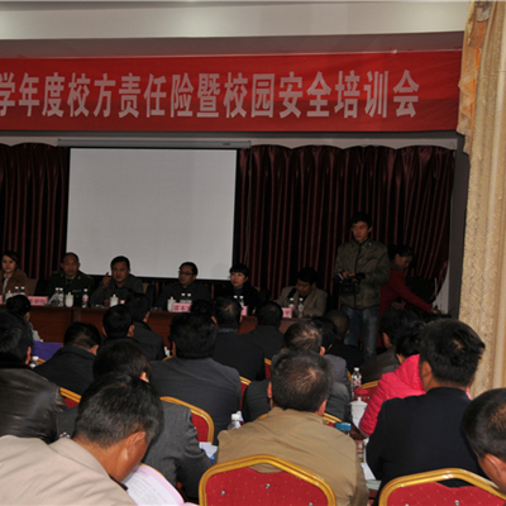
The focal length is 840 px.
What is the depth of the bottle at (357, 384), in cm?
539.8
